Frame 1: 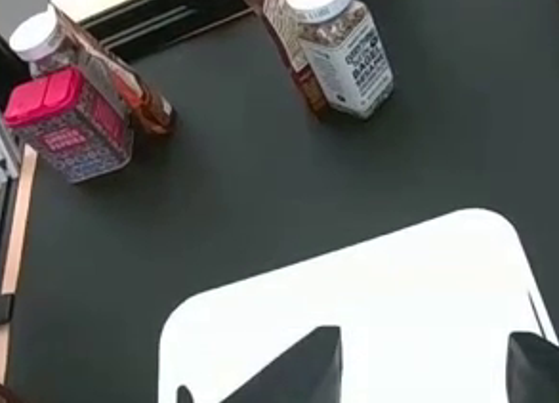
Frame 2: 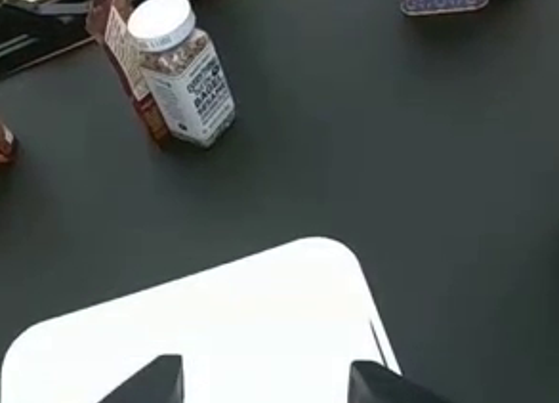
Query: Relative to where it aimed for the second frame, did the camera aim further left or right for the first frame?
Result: left
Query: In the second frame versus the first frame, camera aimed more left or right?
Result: right
